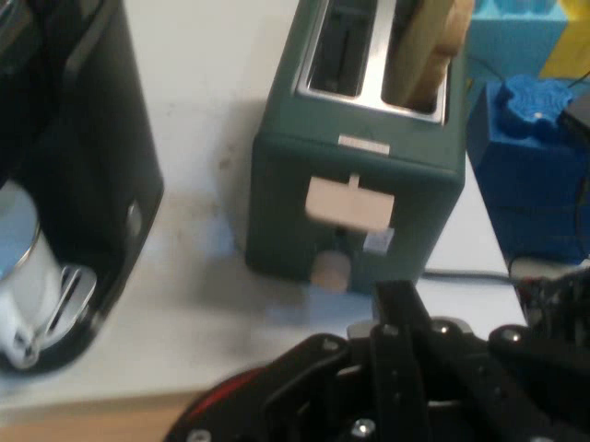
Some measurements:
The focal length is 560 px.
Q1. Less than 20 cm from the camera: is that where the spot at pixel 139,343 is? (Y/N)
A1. N

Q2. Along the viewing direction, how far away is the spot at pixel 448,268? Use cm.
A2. I'd say 46.5 cm.

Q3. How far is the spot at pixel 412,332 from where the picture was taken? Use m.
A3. I'd estimate 0.145 m.

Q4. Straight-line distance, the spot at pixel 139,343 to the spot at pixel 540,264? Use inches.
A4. approx 36.7 in

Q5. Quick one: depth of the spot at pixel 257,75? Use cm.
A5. Its depth is about 57.6 cm.

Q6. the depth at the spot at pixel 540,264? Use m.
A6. I'd estimate 1.117 m.

